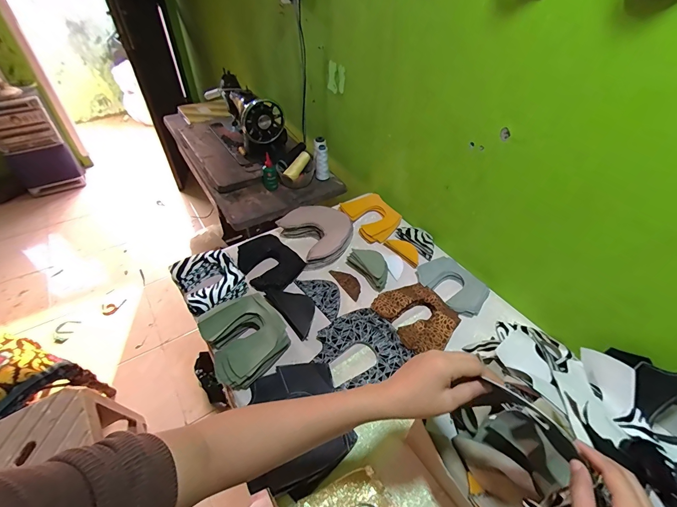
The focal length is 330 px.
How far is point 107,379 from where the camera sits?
1.353 meters

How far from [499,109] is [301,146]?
0.651 m

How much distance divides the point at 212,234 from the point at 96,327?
0.661 metres

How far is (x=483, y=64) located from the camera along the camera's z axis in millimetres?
601

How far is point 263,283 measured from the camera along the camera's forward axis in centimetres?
76.4

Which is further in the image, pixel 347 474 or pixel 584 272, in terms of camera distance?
pixel 584 272

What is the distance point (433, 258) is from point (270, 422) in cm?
59.7

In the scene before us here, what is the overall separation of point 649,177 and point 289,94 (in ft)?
3.537

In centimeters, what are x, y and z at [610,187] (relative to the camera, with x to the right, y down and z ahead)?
(42.7, -10.4, 52.3)

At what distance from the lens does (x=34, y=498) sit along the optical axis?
0.655 ft

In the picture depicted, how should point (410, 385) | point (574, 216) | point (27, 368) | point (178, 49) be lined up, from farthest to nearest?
1. point (178, 49)
2. point (27, 368)
3. point (574, 216)
4. point (410, 385)

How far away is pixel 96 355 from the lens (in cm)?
142.8

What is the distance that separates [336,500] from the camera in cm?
48.6

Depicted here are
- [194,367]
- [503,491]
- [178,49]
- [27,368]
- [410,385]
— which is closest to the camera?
[410,385]

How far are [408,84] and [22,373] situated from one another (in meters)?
1.352

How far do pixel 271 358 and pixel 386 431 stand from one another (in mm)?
241

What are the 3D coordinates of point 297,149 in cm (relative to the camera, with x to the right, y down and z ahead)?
(-13.5, -33.8, 108.7)

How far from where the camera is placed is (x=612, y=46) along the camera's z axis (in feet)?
1.463

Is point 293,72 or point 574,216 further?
point 293,72

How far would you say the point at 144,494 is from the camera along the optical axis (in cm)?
25.2

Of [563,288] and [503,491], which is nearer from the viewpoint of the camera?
[503,491]

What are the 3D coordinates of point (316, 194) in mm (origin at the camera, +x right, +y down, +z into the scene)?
(-68, -186, 1047)

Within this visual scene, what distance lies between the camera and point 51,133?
205.1cm
